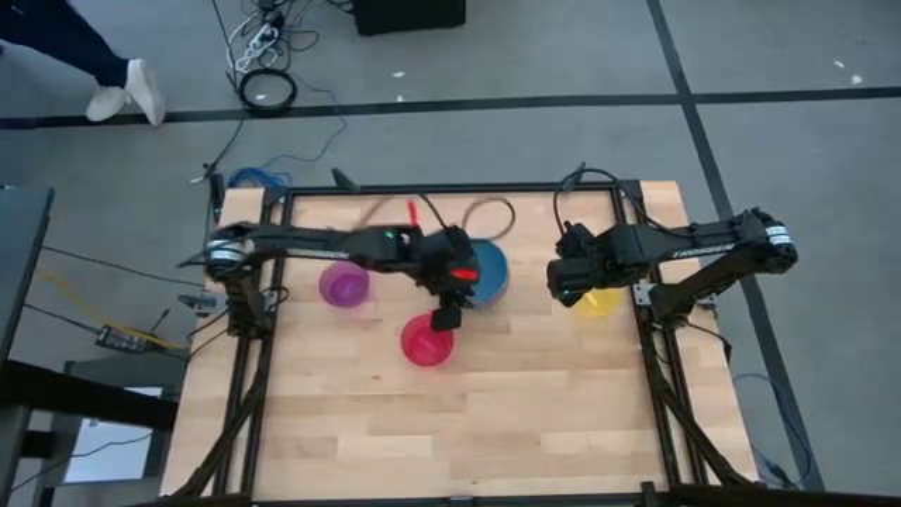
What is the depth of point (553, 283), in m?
0.718
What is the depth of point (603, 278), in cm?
67.7
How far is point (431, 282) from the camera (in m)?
0.807
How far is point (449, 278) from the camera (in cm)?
80.2
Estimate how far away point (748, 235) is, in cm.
63.8
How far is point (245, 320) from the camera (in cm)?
89.4
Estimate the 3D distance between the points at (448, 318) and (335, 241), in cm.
24.0
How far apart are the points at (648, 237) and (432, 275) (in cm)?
35.7
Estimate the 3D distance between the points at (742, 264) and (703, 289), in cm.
10.1
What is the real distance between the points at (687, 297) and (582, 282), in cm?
29.6
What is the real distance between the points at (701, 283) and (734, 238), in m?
0.209
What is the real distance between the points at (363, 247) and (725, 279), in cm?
61.9
